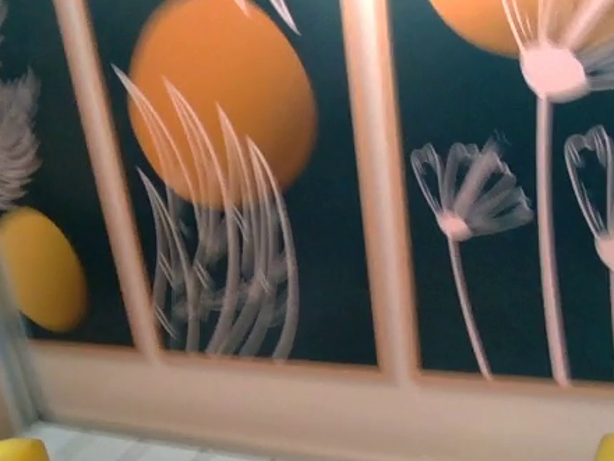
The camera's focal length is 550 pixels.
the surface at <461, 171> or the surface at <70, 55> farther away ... surface at <70, 55>
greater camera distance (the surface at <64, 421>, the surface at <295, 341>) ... surface at <64, 421>
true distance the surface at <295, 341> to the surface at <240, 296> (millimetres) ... 84
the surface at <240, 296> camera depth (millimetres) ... 660
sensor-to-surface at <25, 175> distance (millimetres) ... 748
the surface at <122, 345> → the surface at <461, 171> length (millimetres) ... 518
